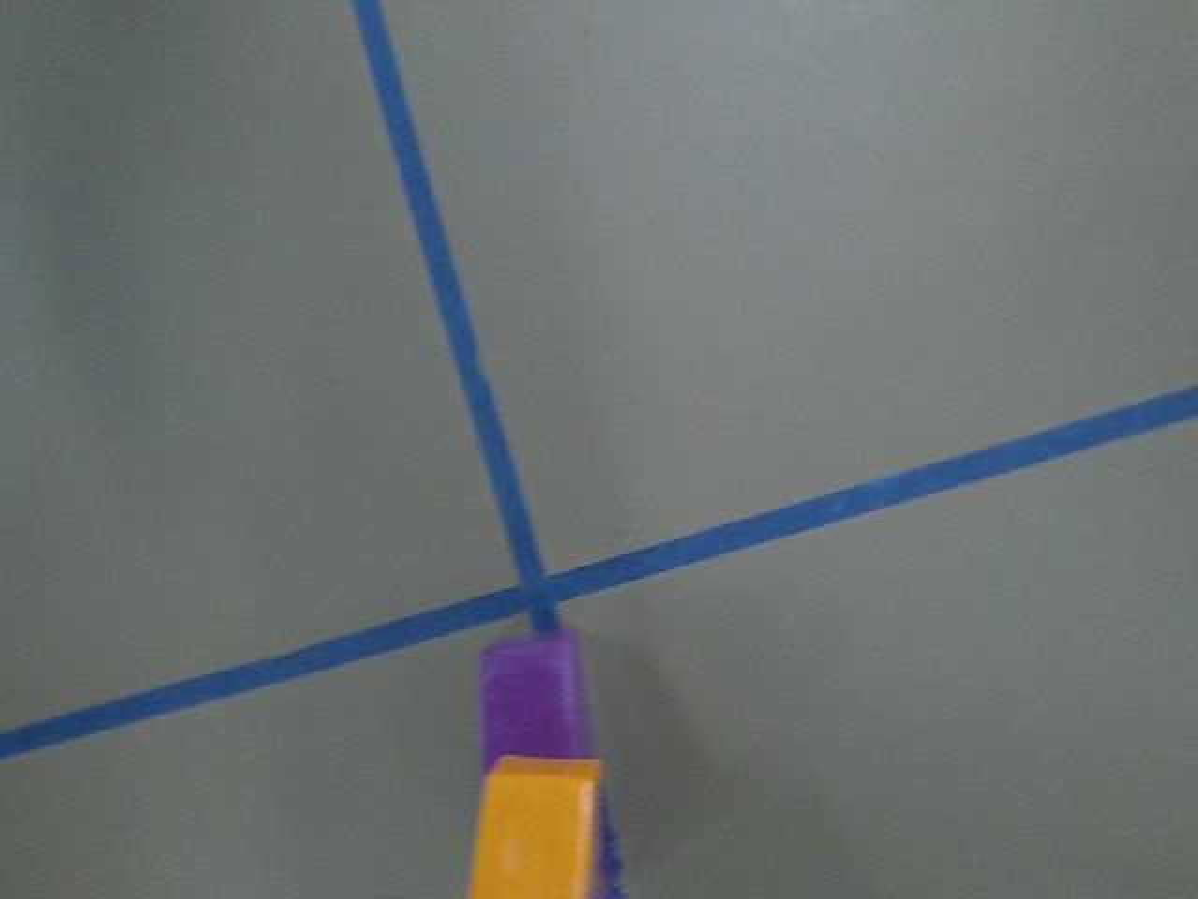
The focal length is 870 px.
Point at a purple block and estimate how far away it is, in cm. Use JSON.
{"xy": [534, 693], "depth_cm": 27.4}
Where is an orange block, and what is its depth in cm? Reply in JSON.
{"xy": [538, 819], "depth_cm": 23.2}
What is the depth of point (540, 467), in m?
0.306
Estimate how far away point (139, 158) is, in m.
0.326
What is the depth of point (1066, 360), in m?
0.288
